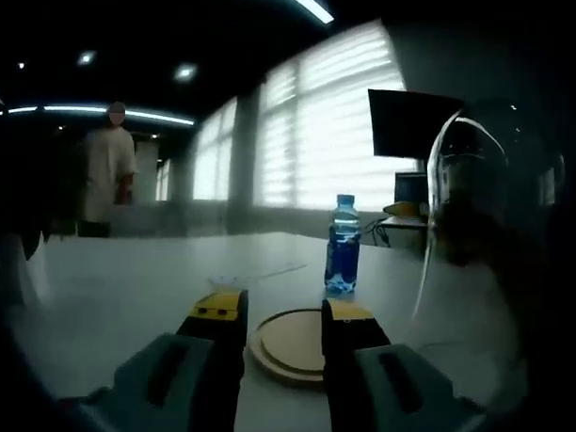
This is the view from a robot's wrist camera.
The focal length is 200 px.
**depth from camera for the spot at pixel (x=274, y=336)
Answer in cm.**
About 23 centimeters

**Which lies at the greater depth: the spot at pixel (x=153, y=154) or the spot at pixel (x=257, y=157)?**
The spot at pixel (x=153, y=154)

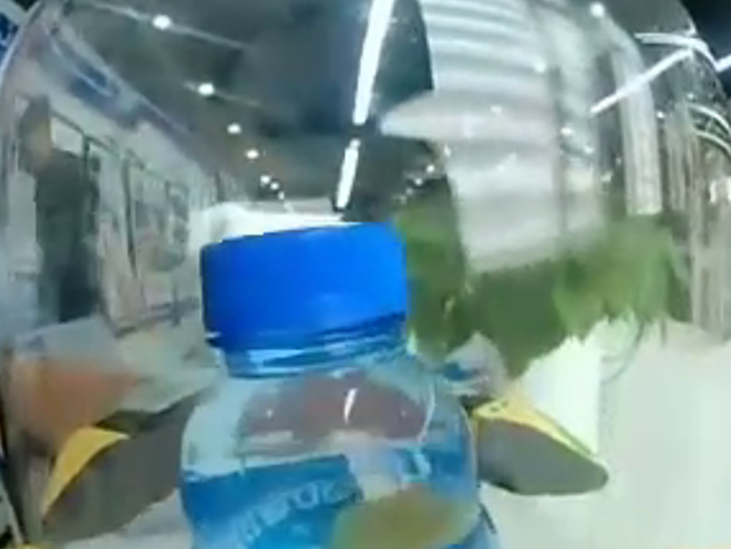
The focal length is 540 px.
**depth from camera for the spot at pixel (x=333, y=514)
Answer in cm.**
About 8 centimeters

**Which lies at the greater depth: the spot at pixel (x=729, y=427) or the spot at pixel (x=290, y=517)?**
The spot at pixel (x=729, y=427)

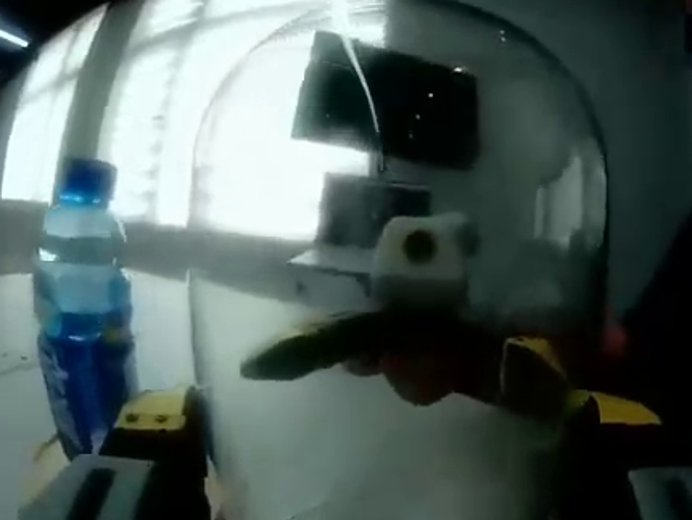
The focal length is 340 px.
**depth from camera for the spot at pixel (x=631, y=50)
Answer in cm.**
About 88 centimeters

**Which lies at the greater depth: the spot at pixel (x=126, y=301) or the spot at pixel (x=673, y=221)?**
The spot at pixel (x=673, y=221)

